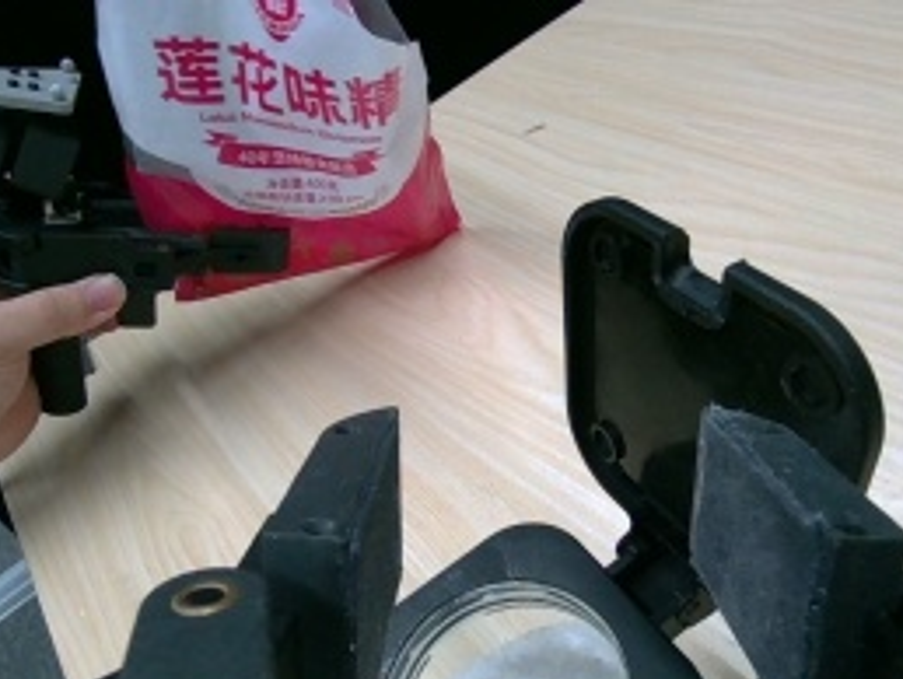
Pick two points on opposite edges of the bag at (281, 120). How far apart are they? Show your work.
Physical size ≈ 13.2 cm
Endpoints: (129, 155), (426, 88)
Size in the image = √((426 − 129)² + (155 − 88)²) = 304 px
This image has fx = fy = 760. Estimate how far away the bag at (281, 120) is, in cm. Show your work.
Distance = focal length × physical size / size in the image = 760 × 13.2 / 304 = 33.0 cm
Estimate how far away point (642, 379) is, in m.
0.153
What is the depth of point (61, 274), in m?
0.324
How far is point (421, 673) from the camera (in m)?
0.180
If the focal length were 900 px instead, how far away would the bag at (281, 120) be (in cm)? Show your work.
Distance = focal length × physical size / size in the image = 900 × 13.2 / 304 = 39.1 cm
